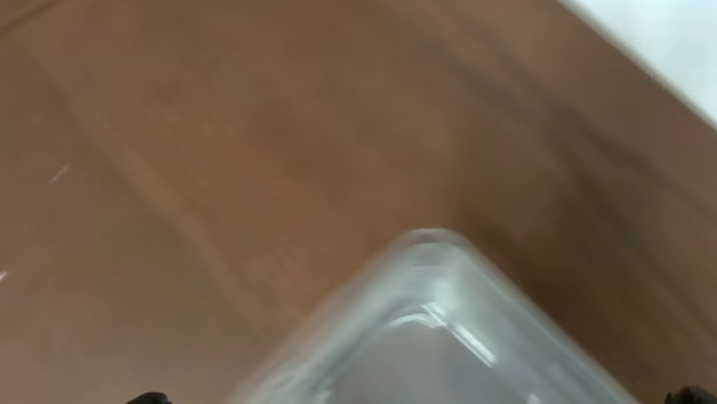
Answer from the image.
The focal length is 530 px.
Query: Could you estimate how far pixel (448, 358) is from the camera?
a) 330 mm
b) 531 mm
c) 854 mm
d) 1374 mm
Result: a
Query: Could you estimate how far pixel (612, 122) is from the camera?
a) 656 mm
b) 406 mm
c) 1717 mm
d) 1061 mm
Result: b
Query: Could you estimate how far pixel (51, 51) is from the camera?
a) 769 mm
b) 424 mm
c) 234 mm
Result: b
Query: Could you estimate how far pixel (407, 386) is from the camera?
a) 193 mm
b) 69 mm
c) 324 mm
d) 115 mm
Result: c
Query: Could you estimate how far pixel (17, 50) is from the camera?
a) 424 mm
b) 196 mm
Result: a
Query: Could you estimate how far pixel (542, 270) is from the camera?
a) 786 mm
b) 75 mm
c) 165 mm
d) 360 mm
Result: d
